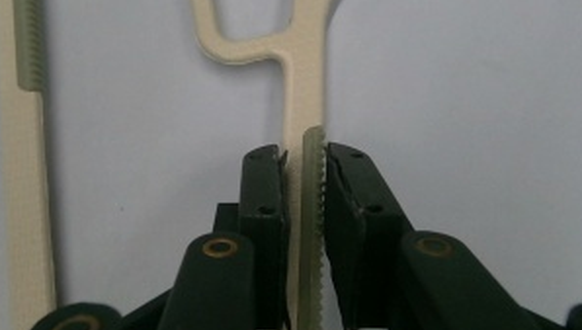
Question: Depth reading at pixel 473,274?
Answer: 6.3 cm

Question: what is distance of pixel 149,311 to the camera
Answer: 6.2 cm

Question: How far apart, point to point, are pixel 8,280 and pixel 145,51?
Answer: 7.2 cm

